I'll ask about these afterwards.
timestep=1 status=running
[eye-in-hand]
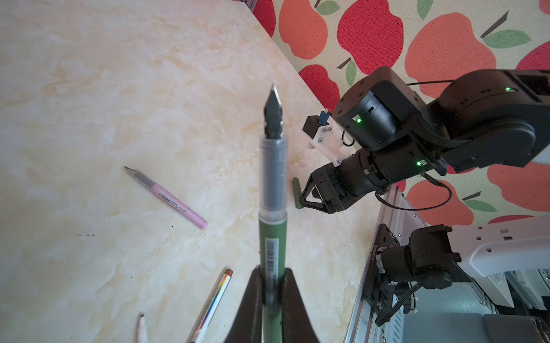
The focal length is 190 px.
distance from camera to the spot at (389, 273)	39.5 centimeters
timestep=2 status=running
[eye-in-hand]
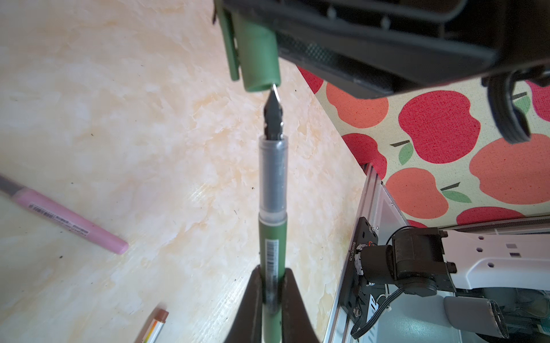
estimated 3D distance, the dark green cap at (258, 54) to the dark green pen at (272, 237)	5.9 centimeters
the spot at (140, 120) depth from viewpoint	22.0 centimeters
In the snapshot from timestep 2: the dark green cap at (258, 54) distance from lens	6.1 centimeters
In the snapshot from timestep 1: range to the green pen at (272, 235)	7.3 centimeters
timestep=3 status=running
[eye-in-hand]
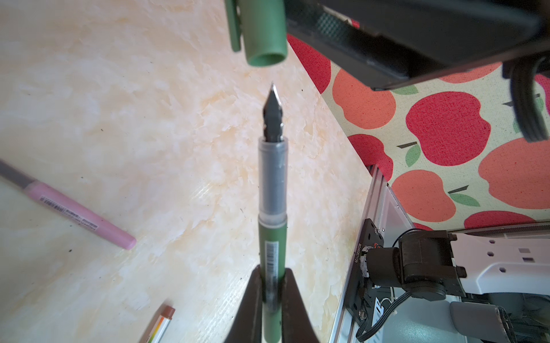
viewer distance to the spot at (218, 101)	29.0 centimeters
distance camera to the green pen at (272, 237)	7.3 centimeters
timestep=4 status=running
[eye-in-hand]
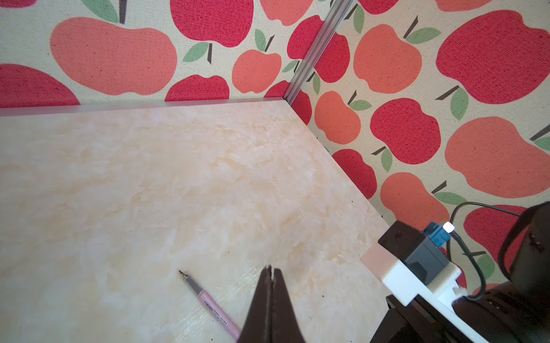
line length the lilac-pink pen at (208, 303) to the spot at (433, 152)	60.9 centimeters
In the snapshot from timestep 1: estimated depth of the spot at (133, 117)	27.4 centimeters
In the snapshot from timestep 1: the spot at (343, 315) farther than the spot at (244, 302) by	25.7 centimeters
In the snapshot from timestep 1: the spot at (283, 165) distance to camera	6.5 centimeters
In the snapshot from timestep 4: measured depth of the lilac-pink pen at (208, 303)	26.0 centimeters
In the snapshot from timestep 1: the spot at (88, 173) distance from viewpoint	22.2 centimeters
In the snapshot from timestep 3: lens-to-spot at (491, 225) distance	52.3 centimeters
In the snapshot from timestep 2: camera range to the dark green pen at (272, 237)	7.2 centimeters
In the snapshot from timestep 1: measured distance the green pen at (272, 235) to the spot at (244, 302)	2.5 centimeters
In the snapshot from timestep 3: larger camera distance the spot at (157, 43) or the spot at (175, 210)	the spot at (157, 43)
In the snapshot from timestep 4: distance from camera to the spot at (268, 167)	47.4 centimeters
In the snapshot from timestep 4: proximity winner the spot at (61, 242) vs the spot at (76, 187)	the spot at (61, 242)
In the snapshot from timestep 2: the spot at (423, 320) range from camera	49.3 centimeters
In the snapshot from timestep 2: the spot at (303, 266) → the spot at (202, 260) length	16.2 centimeters
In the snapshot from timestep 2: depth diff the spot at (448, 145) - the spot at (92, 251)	31.7 centimeters
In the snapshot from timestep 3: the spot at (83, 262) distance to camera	15.5 centimeters
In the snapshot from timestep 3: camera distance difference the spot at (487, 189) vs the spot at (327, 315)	19.2 centimeters
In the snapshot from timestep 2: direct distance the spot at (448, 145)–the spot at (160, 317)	64.9 centimeters
